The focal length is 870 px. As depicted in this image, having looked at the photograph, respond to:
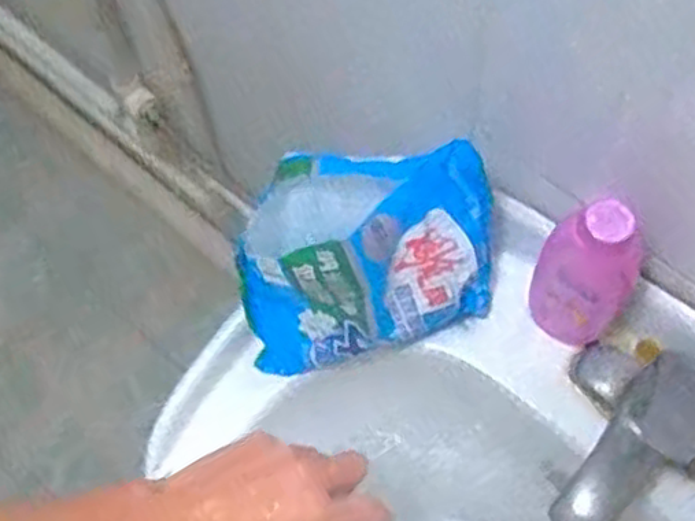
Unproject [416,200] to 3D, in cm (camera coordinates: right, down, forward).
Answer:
(4.5, -3.9, 56.9)

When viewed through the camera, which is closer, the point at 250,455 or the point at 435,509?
the point at 250,455

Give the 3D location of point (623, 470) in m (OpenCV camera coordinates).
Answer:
(0.174, 0.133, 0.549)

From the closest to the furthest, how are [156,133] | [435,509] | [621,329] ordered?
[621,329]
[435,509]
[156,133]

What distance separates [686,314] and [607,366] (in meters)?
0.068

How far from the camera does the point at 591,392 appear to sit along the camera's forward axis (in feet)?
2.019

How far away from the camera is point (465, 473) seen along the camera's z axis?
0.701m

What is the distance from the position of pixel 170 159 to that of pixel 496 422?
77.8 cm

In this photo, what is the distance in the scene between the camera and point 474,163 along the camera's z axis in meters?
0.575

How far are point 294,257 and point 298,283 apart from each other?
0.091 feet

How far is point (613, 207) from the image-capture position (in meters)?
0.505

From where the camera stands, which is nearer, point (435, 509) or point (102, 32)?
point (435, 509)

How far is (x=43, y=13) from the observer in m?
1.330

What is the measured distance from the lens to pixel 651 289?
1.959 feet

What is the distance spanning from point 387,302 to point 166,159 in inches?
31.74

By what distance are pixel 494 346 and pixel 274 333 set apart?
0.536 ft

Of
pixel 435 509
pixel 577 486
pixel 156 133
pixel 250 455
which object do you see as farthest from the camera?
pixel 156 133

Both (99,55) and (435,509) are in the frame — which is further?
(99,55)

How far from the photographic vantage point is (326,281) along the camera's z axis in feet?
1.881

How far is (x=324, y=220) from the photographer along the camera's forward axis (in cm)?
63.6

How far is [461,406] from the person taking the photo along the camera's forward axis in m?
0.714

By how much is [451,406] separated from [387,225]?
220 mm

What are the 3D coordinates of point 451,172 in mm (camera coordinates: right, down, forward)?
(68, -58, 570)
